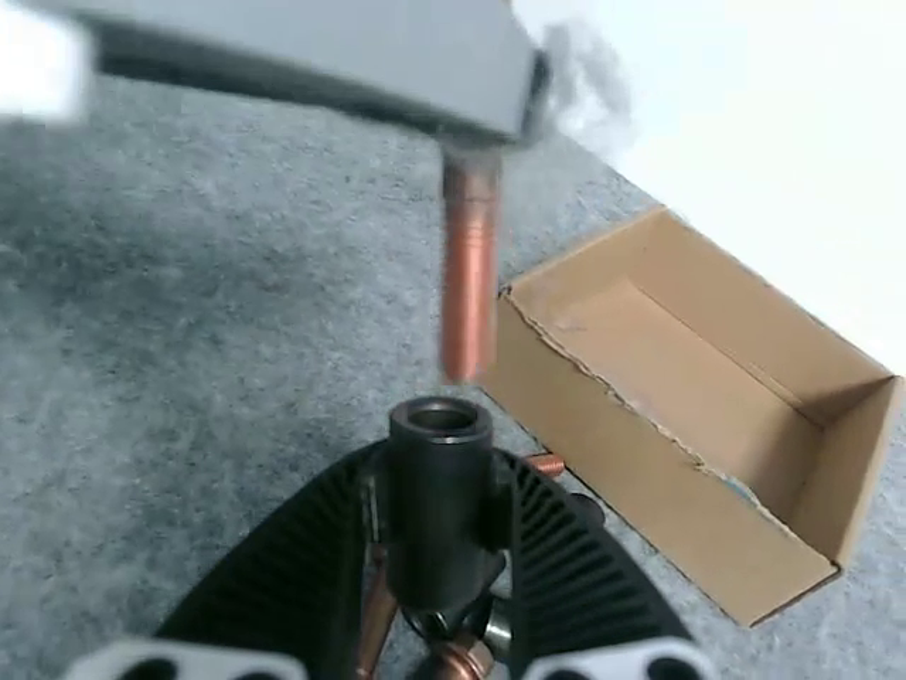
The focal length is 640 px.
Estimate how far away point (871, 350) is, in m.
0.426
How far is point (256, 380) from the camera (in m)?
0.244
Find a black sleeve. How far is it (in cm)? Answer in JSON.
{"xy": [439, 488], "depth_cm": 11.3}
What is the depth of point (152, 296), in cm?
25.5
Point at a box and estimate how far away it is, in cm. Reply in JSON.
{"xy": [680, 411], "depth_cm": 31.3}
